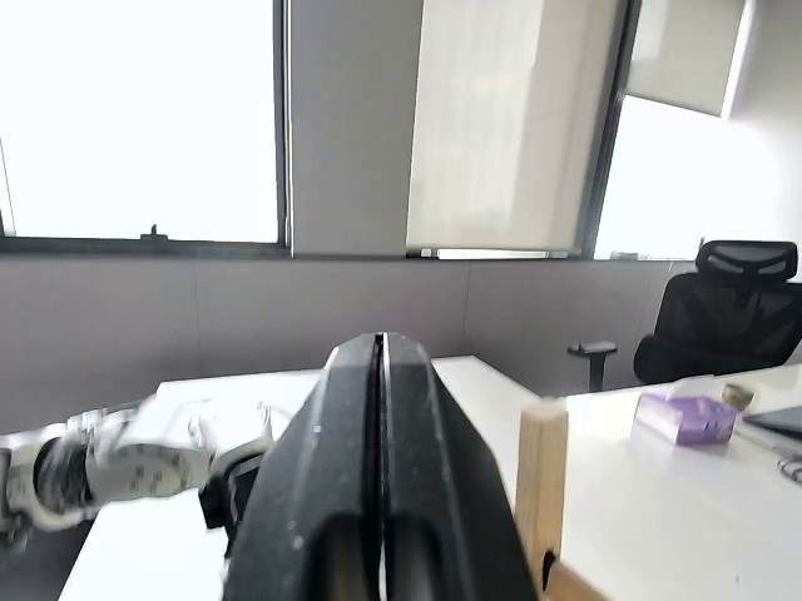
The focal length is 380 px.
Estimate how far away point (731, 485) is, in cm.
53.4
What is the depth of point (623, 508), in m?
0.48
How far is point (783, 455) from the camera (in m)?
0.61
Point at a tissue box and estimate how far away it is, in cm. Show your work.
Location: (689, 420)
Opposite edges: (684, 444), (686, 398)
Size in pixels = sqrt((686 - 684)**2 + (444 - 398)**2) = 46 px
Actual size ~ 8.2 cm
Depth = focal length * actual size / size in pixels = 380 * 8.2 / 46 = 67.7 cm
